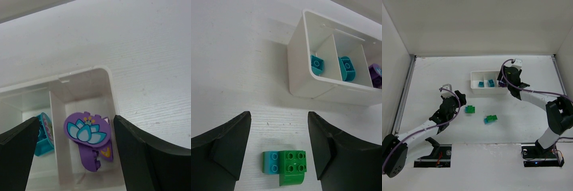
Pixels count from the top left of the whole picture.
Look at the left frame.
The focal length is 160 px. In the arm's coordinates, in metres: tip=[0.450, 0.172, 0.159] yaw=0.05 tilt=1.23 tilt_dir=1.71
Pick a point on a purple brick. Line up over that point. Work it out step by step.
Purple brick: pixel (87, 136)
Spot straight below the gripper: (89, 129)
Error right in the picture ≈ -0.003 m
Error up in the picture ≈ -0.008 m
Picture right, in the arm's axes = (cos(yaw), sin(yaw)) = (cos(0.05), sin(0.05)) = (0.999, 0.050)
Picture up, in the arm's axes = (-sin(yaw), cos(yaw)) = (-0.050, 0.999)
Move = error right × picture right + error up × picture up = -0.003 × (0.999, 0.050) + (-0.008) × (-0.050, 0.999) = (-0.003, -0.008) m
Target = tip + move = (0.450, 0.172) + (-0.003, -0.008) = (0.447, 0.164) m
Distance to move = √((-0.003)² + (-0.008)²) = 0.009 m
Already lined up (within 0.02 m)? 0.009 < 0.02, so yes
